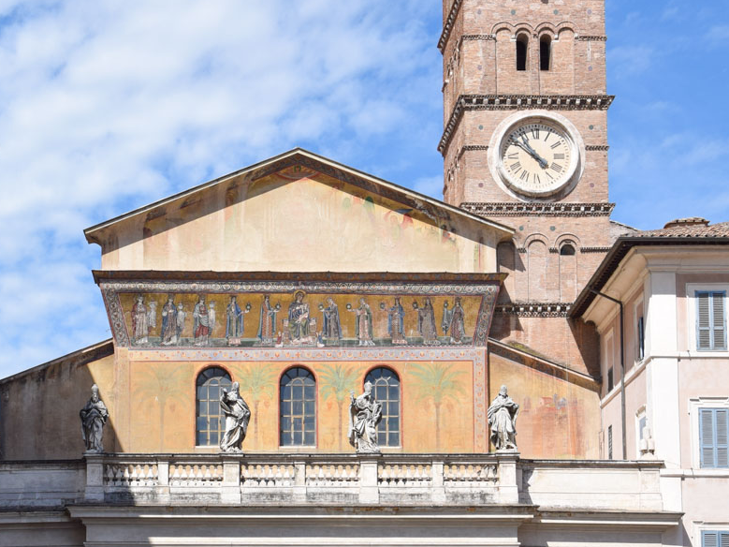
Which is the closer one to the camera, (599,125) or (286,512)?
(286,512)

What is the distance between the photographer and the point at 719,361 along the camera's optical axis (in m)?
33.8

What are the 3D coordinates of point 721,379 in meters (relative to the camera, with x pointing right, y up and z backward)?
(6.64, -1.97, -33.71)

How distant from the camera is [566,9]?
46382 mm

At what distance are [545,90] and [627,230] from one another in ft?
13.8

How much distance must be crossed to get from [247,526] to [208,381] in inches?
205

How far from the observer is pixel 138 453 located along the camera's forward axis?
113ft

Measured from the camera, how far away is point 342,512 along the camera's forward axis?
33499 millimetres

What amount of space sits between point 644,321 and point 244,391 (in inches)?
344

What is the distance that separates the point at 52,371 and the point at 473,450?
30.0ft

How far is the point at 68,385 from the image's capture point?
126 feet

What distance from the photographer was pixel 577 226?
1752 inches

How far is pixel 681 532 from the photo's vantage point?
110 ft

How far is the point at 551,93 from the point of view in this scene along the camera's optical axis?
45.7m

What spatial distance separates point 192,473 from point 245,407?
162 cm

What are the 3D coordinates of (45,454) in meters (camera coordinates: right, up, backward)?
(-6.82, -3.88, -38.01)

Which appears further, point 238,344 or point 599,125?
point 599,125

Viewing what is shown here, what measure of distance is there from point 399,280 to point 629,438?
5.92 meters

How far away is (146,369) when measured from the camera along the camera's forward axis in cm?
3779

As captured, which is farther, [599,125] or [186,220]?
[599,125]

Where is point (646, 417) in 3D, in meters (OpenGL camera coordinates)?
(5.35, -2.73, -34.45)
